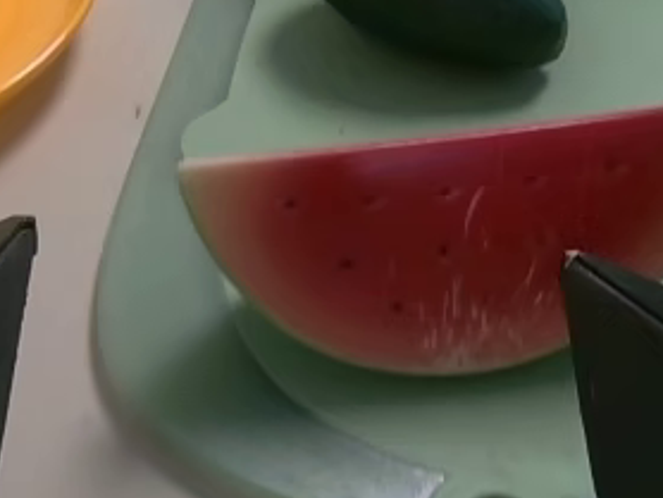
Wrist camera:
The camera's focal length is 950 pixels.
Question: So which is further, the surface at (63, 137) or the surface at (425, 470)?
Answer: surface at (63, 137)

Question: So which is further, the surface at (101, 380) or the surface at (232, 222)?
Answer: surface at (101, 380)

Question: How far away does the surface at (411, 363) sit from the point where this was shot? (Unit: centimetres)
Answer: 19.7

